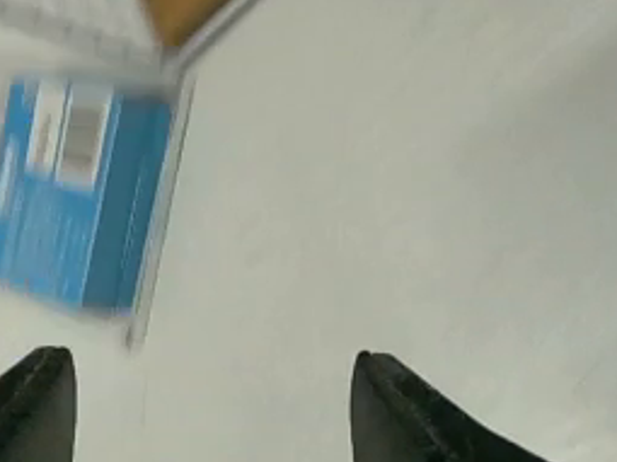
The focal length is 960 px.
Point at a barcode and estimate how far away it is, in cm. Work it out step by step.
Pixel: (85, 112)
Edge pixels: (75, 180), (88, 99)
Size in pixels = √((88 - 75)² + (180 - 99)²) = 82 px
Actual size ≈ 3.0 cm
Distance from the camera = focal length × actual size / size in pixels = 960 × 3.0 / 82 = 35.1 cm
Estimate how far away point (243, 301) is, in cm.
31.1
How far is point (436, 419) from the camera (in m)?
0.11
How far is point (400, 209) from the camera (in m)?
0.27
